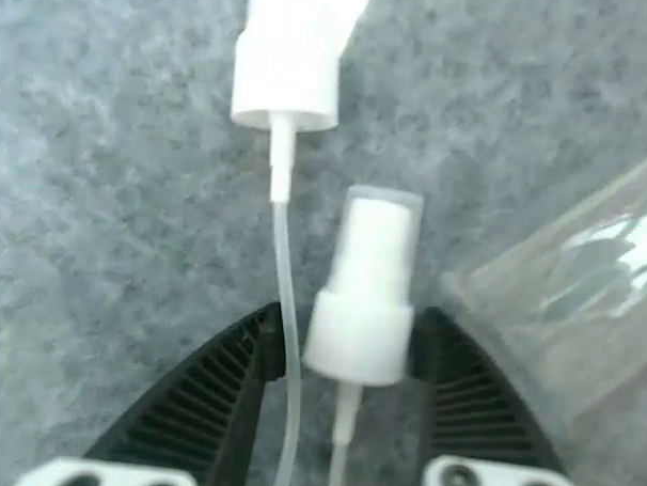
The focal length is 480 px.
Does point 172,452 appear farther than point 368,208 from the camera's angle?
No

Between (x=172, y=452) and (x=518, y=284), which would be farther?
(x=518, y=284)

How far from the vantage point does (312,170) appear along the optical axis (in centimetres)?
12.1

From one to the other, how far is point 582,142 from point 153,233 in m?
0.111

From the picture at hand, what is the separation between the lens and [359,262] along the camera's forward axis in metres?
0.117

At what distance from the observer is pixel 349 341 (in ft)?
0.372

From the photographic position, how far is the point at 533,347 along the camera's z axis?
12.9 cm

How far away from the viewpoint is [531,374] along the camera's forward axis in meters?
0.130

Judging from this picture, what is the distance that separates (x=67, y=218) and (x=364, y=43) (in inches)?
3.31

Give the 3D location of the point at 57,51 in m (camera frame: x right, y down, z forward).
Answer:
(-0.062, -0.045, 0.113)

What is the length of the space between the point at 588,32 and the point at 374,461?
4.95 inches

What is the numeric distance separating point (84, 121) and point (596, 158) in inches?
5.00

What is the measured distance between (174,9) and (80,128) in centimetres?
3.6

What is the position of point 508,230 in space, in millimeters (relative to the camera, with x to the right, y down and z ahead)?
(48, -3, 125)

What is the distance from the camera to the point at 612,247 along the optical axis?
12.6 cm

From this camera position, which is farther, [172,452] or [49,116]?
[49,116]

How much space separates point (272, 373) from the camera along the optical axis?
0.384 ft

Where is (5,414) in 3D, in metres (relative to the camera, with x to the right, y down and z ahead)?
(-0.082, 0.044, 0.124)

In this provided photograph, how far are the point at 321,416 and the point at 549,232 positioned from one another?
78 millimetres

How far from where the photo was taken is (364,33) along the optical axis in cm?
11.7

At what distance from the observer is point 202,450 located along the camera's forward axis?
86mm
